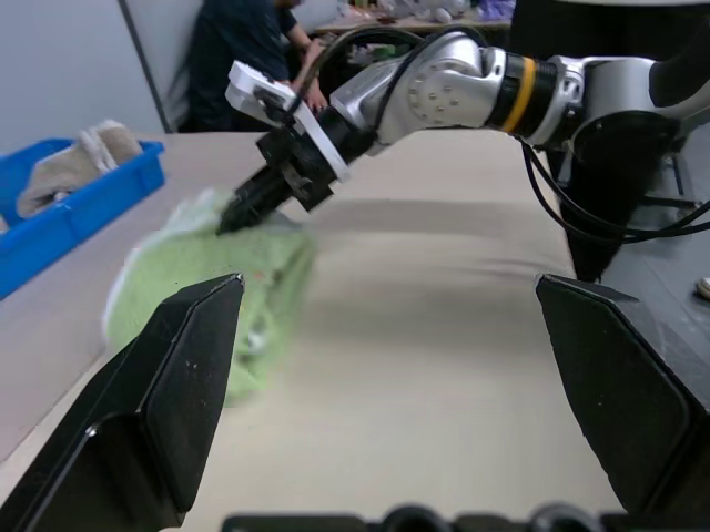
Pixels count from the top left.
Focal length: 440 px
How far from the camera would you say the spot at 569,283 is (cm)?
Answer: 9.2 centimeters
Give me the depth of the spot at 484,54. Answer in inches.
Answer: 12.6 inches
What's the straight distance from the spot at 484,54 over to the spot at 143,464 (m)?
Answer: 0.342 meters
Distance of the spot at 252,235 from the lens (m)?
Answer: 0.359 meters
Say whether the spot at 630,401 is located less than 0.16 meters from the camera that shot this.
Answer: yes
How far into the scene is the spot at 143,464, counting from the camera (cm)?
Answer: 6.2 centimeters
